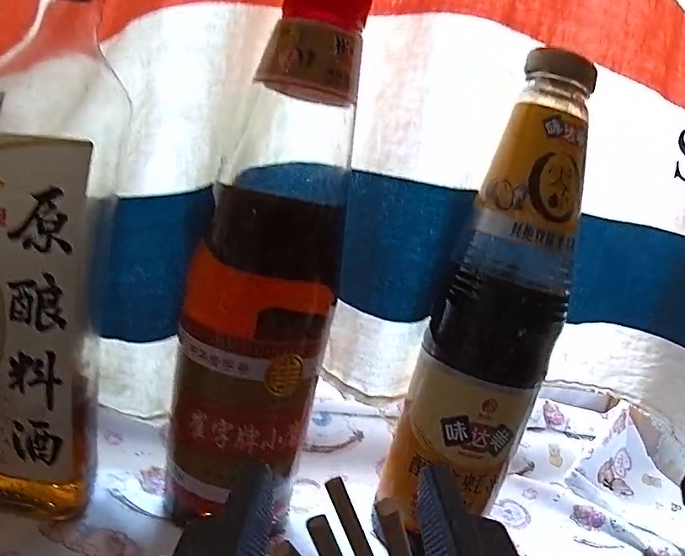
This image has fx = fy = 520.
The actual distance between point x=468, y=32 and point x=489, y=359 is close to 140 millimetres.
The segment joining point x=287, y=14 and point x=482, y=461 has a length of 201 millimetres.
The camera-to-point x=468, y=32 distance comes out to 202 millimetres.
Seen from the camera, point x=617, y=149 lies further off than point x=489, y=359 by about 39 millimetres.
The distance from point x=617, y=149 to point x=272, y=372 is 208 millimetres.
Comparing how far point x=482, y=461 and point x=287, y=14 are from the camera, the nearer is point x=287, y=14.
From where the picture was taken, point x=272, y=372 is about 191 millimetres away.
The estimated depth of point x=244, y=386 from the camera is 189 millimetres.
